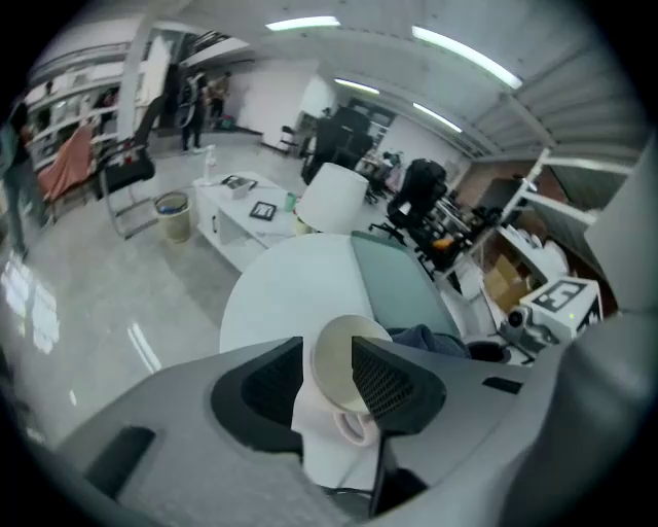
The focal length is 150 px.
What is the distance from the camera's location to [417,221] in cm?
161.2

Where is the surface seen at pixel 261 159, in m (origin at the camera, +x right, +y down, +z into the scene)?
(-1.428, -2.192, 2.813)

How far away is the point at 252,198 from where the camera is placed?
79.9 cm

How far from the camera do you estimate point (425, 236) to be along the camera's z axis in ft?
4.609

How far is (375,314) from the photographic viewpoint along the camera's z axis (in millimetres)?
261

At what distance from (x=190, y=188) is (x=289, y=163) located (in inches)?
94.63

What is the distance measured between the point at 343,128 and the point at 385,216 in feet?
6.553

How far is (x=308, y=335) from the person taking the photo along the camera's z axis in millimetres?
204

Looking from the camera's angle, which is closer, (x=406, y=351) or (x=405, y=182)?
(x=406, y=351)

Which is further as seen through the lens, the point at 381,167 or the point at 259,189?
the point at 381,167

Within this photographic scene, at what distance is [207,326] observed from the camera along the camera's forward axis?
63.0 centimetres

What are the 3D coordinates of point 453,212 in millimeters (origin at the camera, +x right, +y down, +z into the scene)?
(2262, -887, 2291)

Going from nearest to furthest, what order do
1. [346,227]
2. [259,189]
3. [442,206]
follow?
[346,227], [259,189], [442,206]

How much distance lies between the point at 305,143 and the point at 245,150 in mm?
1501

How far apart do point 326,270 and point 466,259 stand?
174.1cm

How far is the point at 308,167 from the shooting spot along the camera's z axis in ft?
4.532

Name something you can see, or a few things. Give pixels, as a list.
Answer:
- mug [334,374]

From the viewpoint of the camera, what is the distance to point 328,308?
0.807 feet
